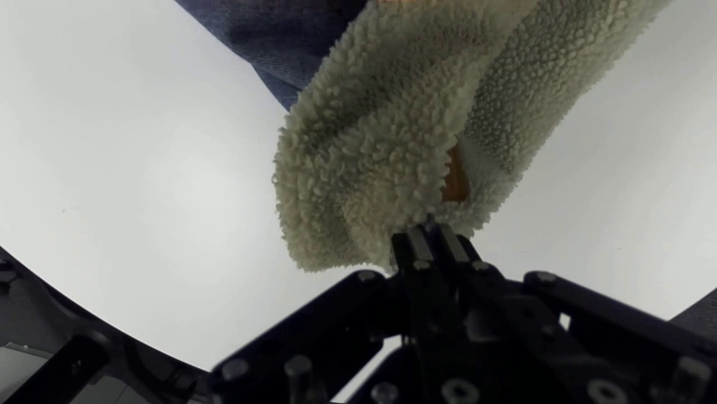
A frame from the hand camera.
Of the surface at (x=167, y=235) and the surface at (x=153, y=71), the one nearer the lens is the surface at (x=153, y=71).
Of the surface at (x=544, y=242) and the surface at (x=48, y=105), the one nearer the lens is the surface at (x=544, y=242).
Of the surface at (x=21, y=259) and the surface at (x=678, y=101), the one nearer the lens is the surface at (x=678, y=101).
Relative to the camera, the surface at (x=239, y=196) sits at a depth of fifty centimetres.
